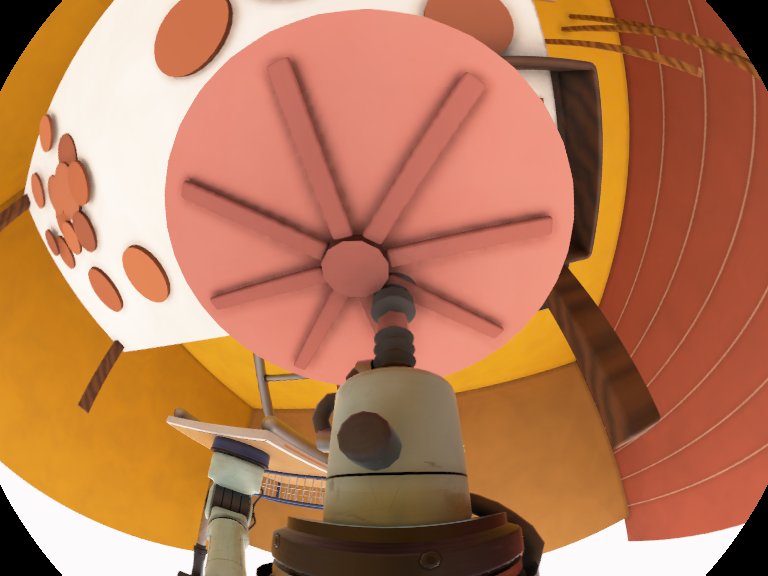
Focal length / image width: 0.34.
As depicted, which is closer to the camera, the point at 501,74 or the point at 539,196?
the point at 501,74

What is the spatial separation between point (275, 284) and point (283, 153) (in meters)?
0.061

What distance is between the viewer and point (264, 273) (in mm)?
119

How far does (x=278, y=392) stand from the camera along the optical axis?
2282mm

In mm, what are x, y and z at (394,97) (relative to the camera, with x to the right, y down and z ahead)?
(4, -65, 73)

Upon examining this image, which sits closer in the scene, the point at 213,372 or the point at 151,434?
the point at 151,434

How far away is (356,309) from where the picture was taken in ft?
0.432

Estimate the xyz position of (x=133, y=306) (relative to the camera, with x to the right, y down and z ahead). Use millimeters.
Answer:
(-705, 52, 489)

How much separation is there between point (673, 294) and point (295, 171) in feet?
5.417

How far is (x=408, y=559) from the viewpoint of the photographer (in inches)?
0.97

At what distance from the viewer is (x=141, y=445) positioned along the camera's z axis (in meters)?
1.114

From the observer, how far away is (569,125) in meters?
0.246

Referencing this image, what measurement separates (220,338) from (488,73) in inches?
88.24

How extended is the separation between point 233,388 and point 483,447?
8.223 ft

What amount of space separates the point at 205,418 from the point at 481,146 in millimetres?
2854

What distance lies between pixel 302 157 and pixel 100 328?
7.605ft

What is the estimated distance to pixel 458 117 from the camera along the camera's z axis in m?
0.073

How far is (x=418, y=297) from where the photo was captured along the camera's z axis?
4.76 inches

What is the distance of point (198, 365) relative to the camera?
2022 millimetres

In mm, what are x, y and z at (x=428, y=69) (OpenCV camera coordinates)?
(15, -74, 66)

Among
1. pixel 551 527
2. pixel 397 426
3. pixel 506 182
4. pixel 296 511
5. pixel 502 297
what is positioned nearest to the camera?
pixel 397 426

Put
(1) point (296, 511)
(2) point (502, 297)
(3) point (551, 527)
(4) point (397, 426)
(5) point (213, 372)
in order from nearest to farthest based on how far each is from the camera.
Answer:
(4) point (397, 426), (2) point (502, 297), (3) point (551, 527), (1) point (296, 511), (5) point (213, 372)

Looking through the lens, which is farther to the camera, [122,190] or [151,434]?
[151,434]
